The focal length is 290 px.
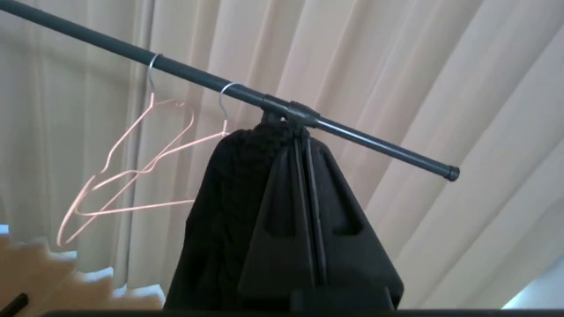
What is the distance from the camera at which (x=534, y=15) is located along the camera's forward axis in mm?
660

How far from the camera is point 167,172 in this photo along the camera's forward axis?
1.043 m

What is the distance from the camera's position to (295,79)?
32.07 inches

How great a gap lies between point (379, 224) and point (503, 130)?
45.7cm

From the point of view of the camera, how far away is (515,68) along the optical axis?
27.97 inches

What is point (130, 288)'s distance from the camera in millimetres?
1313

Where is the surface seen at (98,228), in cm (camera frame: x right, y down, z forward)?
(-78.7, 29.9, 121.7)

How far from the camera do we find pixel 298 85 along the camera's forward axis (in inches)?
32.50

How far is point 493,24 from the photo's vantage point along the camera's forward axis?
0.680 meters

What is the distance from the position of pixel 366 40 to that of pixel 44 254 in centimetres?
162.8

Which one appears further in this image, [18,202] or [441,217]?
[18,202]

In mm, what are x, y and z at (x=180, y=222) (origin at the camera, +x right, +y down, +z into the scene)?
(-397, 249, 1123)

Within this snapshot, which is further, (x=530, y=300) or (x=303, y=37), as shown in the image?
(x=530, y=300)

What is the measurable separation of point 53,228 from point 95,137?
0.608m

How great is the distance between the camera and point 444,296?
108.0 cm

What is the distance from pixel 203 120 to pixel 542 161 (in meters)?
0.995

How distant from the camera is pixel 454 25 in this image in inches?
27.49

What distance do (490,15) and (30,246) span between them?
6.407 ft

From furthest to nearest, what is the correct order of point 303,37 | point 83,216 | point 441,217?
point 83,216
point 441,217
point 303,37

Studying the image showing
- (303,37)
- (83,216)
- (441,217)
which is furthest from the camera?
(83,216)

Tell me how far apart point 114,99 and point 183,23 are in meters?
0.364

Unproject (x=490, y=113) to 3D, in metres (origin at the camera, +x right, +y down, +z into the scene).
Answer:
(0.563, -0.124, 0.763)

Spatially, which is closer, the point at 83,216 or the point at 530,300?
the point at 530,300
